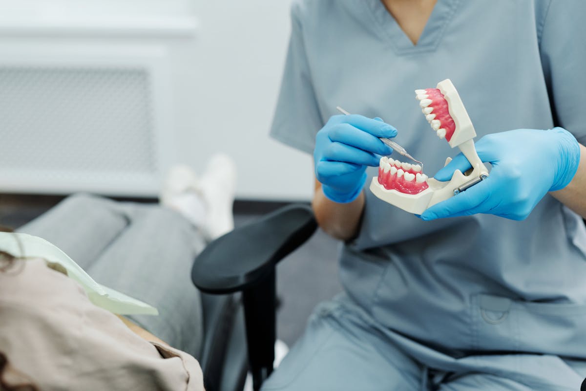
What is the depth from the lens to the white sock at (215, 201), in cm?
153.7
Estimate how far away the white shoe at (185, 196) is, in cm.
144.7
